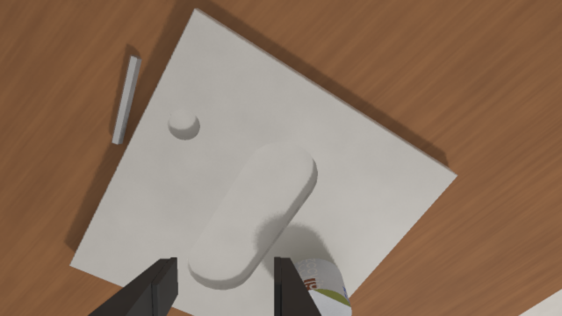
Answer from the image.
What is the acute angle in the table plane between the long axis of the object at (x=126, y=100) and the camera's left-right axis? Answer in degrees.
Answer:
69°
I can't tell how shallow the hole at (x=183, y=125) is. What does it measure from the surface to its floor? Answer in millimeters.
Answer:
5 mm
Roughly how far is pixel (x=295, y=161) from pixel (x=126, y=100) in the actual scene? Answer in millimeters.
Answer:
99 mm
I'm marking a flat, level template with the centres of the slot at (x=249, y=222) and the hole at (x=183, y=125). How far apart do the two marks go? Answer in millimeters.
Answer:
72 mm
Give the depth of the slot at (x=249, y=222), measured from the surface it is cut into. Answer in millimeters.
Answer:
5 mm
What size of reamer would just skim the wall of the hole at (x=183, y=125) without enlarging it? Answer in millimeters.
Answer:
18 mm
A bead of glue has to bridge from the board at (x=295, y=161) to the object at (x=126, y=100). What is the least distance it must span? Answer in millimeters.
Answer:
4 mm
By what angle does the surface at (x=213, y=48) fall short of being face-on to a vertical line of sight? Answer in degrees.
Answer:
0°
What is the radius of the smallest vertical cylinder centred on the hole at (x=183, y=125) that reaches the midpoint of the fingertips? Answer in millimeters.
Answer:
43 mm
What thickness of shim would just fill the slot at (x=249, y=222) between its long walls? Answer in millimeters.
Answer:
43 mm
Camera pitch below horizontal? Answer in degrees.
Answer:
67°
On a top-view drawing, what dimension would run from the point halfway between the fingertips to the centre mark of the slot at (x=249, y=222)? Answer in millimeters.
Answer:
33 mm
